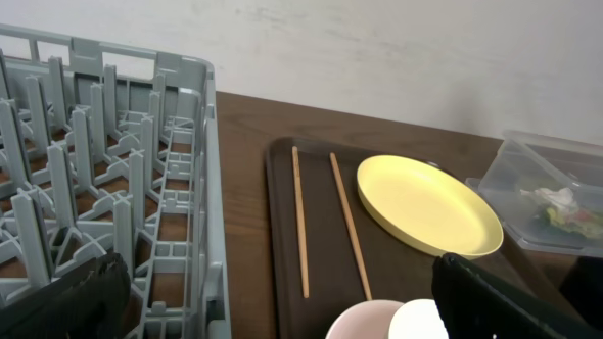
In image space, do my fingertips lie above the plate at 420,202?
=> No.
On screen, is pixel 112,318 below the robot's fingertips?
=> Yes.
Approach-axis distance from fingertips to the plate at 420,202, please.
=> Measured along the approach axis, the fingertips are short of the plate at 420,202 by 294 mm.
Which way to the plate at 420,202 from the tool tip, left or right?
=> With respect to the fingers, the plate at 420,202 is located on the right.
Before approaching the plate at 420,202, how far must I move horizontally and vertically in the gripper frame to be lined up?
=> The in-plane displacement from the gripper axis to the plate at 420,202 amounts to 187 mm right and 175 mm down.
